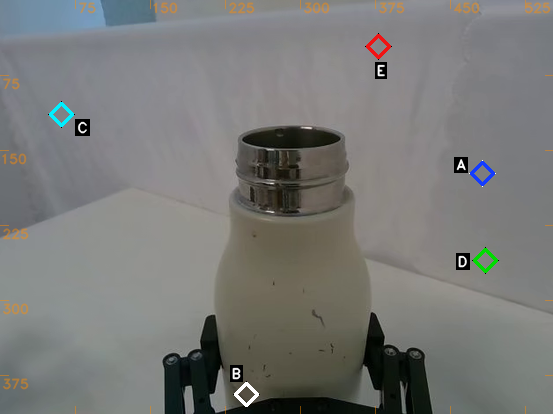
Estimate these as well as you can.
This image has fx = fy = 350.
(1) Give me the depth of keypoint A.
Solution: Somewhere near 34.4 centimeters.
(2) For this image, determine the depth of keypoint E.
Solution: Somewhere near 35.4 centimeters.
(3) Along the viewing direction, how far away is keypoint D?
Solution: Roughly 37.7 centimeters from the viewpoint.
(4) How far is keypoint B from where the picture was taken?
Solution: That's 14.3 centimeters.
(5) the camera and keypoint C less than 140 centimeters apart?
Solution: Yes
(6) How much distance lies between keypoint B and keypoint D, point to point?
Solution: It's about 33.7 centimeters.
